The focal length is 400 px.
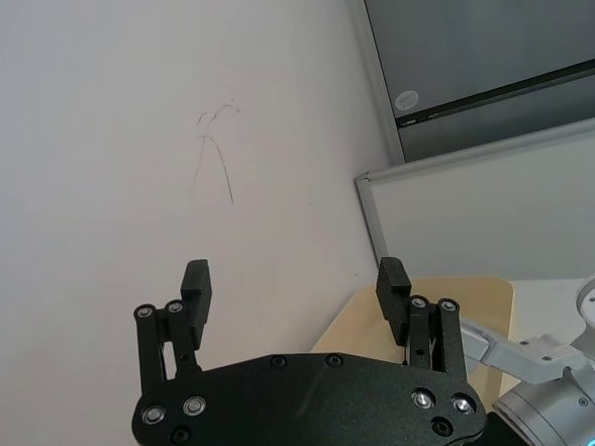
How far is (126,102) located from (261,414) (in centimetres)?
46.5

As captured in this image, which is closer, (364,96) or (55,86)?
(55,86)

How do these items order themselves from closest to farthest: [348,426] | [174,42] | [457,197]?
[348,426]
[174,42]
[457,197]

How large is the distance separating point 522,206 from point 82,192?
772mm

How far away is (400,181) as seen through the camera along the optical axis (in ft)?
2.917

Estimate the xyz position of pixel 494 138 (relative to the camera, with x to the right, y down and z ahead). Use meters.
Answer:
(0.499, -0.215, 1.018)

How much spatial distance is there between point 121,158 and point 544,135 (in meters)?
0.727

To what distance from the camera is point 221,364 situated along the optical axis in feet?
1.797

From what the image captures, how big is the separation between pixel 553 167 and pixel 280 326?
0.584 meters

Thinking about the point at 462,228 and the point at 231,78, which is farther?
the point at 462,228

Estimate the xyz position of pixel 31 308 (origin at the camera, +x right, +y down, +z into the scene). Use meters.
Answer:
(-0.250, 0.081, 0.366)

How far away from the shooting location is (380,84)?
1097 millimetres

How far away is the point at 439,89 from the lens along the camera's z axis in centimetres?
104.2

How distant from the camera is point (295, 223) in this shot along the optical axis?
2.420ft

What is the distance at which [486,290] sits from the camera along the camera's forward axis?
0.612 metres

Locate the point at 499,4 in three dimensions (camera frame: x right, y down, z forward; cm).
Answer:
(46.6, -50.3, 93.2)

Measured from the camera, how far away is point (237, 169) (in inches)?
24.70

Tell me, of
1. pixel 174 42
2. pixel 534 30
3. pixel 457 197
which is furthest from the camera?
pixel 534 30

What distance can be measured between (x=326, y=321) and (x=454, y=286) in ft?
0.851

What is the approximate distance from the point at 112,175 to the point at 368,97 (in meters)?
0.790

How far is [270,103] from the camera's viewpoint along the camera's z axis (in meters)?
0.716

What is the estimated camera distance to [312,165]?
2.646 ft

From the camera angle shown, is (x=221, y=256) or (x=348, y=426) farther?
(x=221, y=256)
